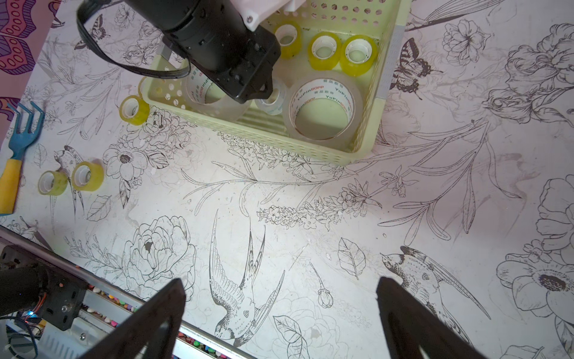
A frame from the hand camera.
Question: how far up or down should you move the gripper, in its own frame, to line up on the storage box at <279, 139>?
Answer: 23 millimetres up.

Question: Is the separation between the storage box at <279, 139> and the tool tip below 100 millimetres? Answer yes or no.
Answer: No.

